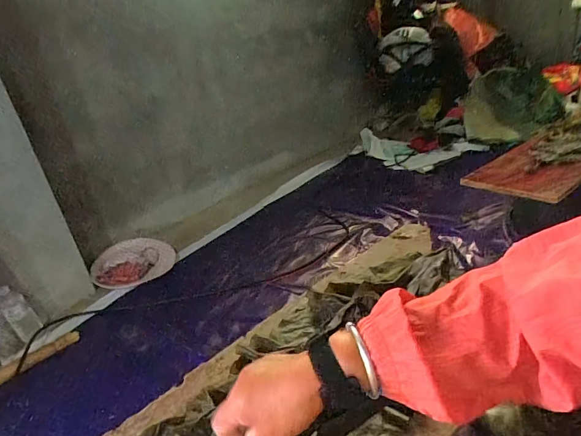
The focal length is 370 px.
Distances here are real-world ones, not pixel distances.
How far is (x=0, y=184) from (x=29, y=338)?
1.702ft

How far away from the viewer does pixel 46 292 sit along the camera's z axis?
4.463 ft

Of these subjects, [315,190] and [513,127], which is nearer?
[315,190]

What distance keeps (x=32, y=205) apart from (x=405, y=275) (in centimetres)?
122.4

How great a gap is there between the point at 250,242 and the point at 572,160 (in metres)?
1.134

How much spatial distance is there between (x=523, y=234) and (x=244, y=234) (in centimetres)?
111.5

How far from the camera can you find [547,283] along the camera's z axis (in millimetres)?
281

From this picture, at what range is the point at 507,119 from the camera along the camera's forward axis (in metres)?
2.394

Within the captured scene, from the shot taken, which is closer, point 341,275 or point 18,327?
point 341,275

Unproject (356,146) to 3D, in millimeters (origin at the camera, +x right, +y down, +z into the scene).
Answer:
(441, -482, 2504)

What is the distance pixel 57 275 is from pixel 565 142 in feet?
5.906

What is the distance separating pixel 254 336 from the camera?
0.551m

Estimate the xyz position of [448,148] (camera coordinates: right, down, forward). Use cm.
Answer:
(97.4, -42.8, 230.1)

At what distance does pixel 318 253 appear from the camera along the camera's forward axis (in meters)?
1.481

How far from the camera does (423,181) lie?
2.085m

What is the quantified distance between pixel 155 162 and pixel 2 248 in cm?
58.6

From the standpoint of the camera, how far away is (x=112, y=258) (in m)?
1.589

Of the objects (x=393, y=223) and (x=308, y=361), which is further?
(x=393, y=223)

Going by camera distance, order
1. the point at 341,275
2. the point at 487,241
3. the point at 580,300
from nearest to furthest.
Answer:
1. the point at 580,300
2. the point at 341,275
3. the point at 487,241

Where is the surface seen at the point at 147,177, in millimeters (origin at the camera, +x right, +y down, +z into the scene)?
(-601, -171, 1572)

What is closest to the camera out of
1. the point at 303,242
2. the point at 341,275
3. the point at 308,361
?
the point at 308,361

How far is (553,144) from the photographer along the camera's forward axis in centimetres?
121.0

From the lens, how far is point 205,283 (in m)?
1.375
